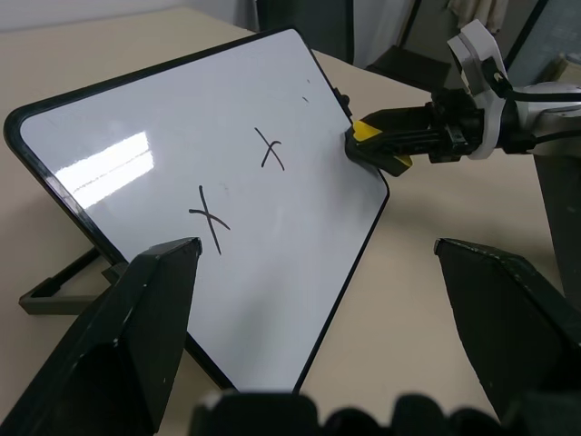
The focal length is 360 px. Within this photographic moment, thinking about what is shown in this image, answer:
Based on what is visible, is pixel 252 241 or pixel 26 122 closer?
pixel 26 122

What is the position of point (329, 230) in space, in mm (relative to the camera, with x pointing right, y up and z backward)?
(30, -9, -284)

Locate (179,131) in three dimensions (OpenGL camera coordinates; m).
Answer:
(-0.062, 0.049, -0.203)

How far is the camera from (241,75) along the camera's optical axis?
0.850ft

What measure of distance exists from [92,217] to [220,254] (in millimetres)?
67

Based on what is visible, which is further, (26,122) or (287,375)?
(287,375)

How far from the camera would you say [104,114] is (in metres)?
0.174

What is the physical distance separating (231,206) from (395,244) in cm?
18.1

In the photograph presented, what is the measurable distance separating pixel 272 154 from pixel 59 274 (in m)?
0.163

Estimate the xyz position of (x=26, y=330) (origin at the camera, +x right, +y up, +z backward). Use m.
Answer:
(-0.158, -0.067, -0.215)

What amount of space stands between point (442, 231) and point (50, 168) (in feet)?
1.094

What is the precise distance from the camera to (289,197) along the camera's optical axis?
0.258 meters

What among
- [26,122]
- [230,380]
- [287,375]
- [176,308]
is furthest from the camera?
[287,375]

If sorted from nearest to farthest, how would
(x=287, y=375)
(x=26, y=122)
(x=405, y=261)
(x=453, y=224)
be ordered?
(x=26, y=122)
(x=287, y=375)
(x=405, y=261)
(x=453, y=224)

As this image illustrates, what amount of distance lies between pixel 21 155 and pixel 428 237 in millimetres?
324

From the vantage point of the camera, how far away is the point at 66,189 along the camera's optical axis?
5.96 inches

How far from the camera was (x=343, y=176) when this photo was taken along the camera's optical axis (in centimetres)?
32.4

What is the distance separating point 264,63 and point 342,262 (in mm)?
168

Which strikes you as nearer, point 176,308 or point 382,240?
point 176,308

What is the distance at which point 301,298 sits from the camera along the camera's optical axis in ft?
0.783

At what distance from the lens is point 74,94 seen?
16.7 cm

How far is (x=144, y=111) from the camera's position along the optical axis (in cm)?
19.1

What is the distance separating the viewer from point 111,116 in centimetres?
17.6
